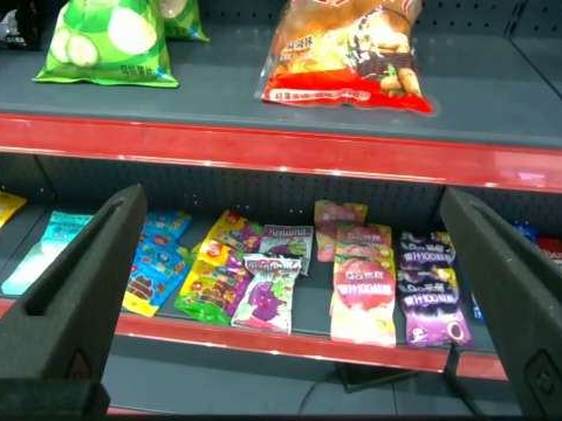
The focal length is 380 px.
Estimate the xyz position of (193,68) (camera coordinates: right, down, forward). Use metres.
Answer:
(-0.107, -0.176, 0.474)

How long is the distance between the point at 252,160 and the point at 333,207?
18.19 inches

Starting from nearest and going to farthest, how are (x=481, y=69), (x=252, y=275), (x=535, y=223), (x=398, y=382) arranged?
1. (x=481, y=69)
2. (x=252, y=275)
3. (x=535, y=223)
4. (x=398, y=382)

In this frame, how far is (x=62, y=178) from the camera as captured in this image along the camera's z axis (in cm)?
85.9

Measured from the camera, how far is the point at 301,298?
0.698m

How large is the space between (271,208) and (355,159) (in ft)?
1.602

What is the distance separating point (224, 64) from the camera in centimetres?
48.4

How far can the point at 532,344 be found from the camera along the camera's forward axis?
8.9 centimetres

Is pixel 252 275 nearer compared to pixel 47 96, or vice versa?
pixel 47 96

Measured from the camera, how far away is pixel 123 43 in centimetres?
40.9

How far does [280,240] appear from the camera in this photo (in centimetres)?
78.4

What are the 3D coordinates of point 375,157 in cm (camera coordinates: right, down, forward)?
(9.2, -5.1, 37.3)

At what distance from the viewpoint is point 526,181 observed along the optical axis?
0.374 m

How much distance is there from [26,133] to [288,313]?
46.2cm

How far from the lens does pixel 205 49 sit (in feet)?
1.703

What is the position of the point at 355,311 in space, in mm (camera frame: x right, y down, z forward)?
(131, 177, 668)

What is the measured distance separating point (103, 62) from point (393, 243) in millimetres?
608

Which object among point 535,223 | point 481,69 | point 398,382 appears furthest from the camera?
point 398,382

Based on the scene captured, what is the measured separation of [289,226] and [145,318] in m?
0.339

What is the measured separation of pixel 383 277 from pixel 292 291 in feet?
0.550

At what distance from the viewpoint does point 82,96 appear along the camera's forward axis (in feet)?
1.361

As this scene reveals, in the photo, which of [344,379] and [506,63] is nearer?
[506,63]

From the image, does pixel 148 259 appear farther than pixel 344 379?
No
